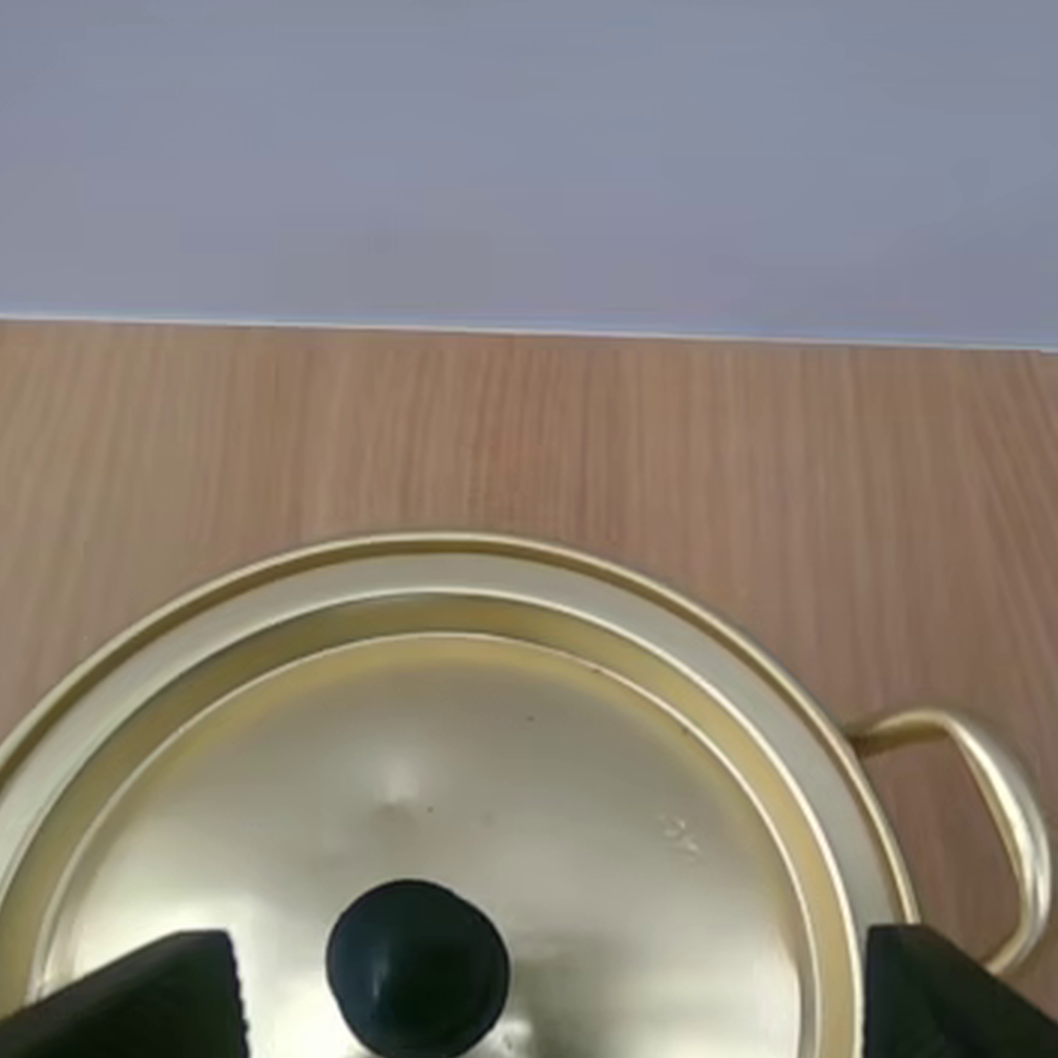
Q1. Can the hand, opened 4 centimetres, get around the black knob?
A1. yep

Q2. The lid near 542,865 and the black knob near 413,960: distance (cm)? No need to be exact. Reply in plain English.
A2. Roughly 4 centimetres in a straight line.

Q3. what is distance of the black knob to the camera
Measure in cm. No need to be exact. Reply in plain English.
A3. It's roughly 17 centimetres from the lens.

